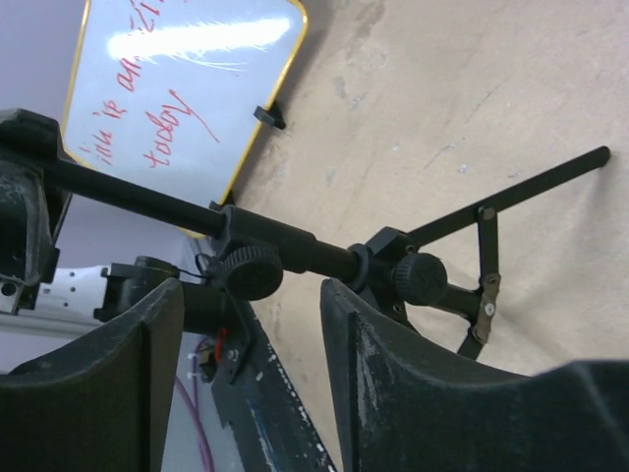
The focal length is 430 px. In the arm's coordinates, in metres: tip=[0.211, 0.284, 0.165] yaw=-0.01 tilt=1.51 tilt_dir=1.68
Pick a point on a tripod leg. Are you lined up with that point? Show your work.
Tripod leg: pixel (594, 159)
Where the gripper would land if it went straight down: (277, 291)
Error right in the picture ≈ 0.061 m
Error up in the picture ≈ 0.068 m
Picture right, in the arm's axes = (cos(yaw), sin(yaw)) = (cos(-0.01), sin(-0.01)) = (1.000, -0.010)
Picture up, in the arm's axes = (-sin(yaw), cos(yaw)) = (0.010, 1.000)
Move = error right × picture right + error up × picture up = 0.061 × (1.000, -0.010) + 0.068 × (0.010, 1.000) = (0.062, 0.067) m
Target = tip + move = (0.211, 0.284) + (0.062, 0.067) = (0.273, 0.351) m
Length of the move = √(0.062² + 0.067²) = 0.091 m
Lined up (within 0.02 m)? 0.091 ≥ 0.02, so no
